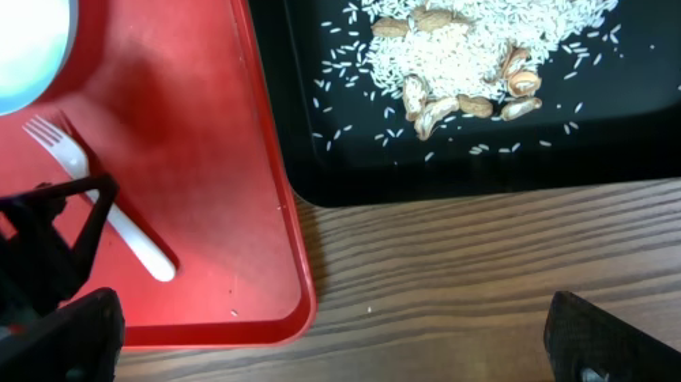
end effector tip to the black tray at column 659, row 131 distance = 26 cm.
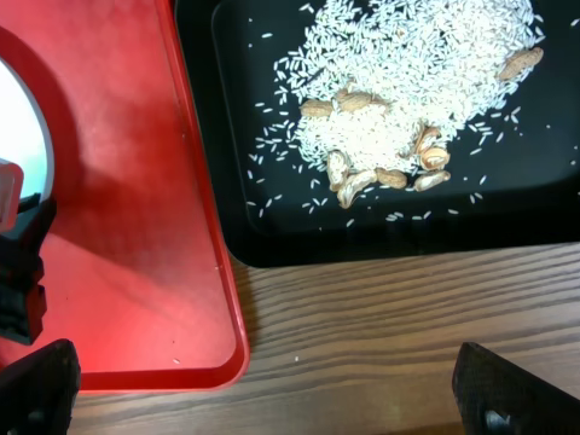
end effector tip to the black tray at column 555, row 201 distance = 26 cm.
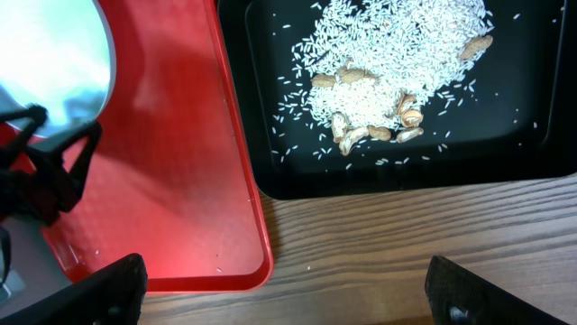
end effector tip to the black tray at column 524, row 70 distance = 26 cm.
